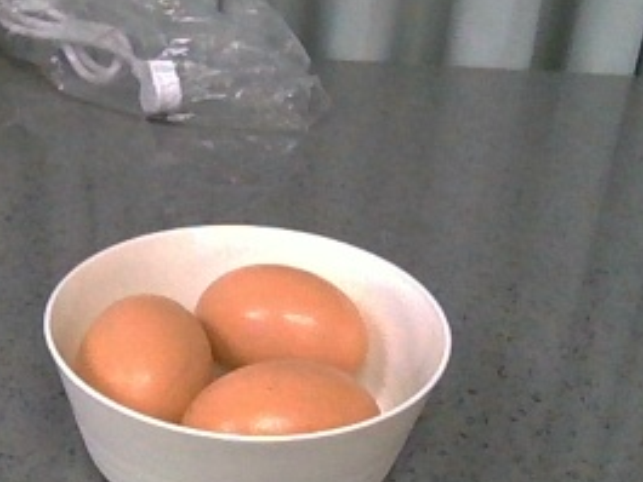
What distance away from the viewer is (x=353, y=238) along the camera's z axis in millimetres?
450

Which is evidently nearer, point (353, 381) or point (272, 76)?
point (353, 381)

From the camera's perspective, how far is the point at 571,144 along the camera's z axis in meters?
0.584

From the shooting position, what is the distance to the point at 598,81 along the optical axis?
0.696m

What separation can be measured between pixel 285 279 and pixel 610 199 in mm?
255

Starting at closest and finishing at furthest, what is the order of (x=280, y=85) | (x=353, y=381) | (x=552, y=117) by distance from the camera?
(x=353, y=381), (x=280, y=85), (x=552, y=117)

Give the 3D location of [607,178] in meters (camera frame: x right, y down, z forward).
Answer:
(0.148, -0.032, 0.542)

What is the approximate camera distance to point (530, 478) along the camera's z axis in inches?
12.09

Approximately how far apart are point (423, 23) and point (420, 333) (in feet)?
1.516

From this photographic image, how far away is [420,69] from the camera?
0.695 metres

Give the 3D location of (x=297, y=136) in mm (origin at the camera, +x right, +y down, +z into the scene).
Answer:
(-15, -59, 559)

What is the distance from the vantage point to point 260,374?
0.269 meters

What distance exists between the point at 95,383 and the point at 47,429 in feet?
0.137

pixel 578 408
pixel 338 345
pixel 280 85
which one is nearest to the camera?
pixel 338 345

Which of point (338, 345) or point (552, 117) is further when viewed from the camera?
point (552, 117)

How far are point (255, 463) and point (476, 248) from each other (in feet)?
0.763

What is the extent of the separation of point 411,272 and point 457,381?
0.083m

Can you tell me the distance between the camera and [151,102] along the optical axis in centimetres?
55.9

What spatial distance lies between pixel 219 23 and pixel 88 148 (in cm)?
12.6

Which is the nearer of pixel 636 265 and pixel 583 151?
pixel 636 265

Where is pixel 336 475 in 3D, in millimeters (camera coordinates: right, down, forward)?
(4, 63, 257)

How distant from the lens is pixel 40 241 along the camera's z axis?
41.9 cm

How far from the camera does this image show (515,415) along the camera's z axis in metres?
0.337
